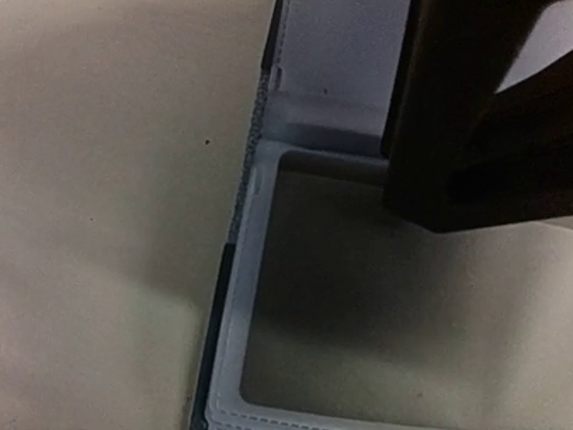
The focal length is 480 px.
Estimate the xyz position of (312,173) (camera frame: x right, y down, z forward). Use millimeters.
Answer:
(6, -10, 111)

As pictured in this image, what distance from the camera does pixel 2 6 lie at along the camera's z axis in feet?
0.489

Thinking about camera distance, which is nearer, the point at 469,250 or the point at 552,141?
the point at 552,141

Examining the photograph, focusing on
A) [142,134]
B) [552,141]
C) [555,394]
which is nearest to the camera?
[552,141]

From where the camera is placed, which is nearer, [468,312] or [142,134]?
[468,312]

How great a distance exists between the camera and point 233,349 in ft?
0.328

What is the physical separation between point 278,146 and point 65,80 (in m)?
0.074

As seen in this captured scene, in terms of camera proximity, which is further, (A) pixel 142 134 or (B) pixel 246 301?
(A) pixel 142 134

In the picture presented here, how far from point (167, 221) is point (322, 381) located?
54 millimetres

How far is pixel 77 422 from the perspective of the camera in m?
0.101

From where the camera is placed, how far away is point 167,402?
0.102m

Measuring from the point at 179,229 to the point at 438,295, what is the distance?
6.4 cm

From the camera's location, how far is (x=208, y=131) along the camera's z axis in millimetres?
125

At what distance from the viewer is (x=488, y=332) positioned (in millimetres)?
100

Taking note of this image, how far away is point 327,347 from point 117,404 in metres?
0.051

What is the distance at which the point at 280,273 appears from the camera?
0.105m

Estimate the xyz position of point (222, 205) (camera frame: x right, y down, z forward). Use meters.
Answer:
(-0.016, -0.002, 0.118)

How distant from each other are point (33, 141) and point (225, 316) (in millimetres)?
80

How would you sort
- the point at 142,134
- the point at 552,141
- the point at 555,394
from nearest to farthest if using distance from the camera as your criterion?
the point at 552,141 → the point at 555,394 → the point at 142,134

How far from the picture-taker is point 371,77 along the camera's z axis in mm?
112

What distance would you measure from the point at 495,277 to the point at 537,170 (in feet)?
0.134

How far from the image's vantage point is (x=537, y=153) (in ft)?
0.229

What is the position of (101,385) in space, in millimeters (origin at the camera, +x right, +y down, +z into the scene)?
(-44, 40, 104)
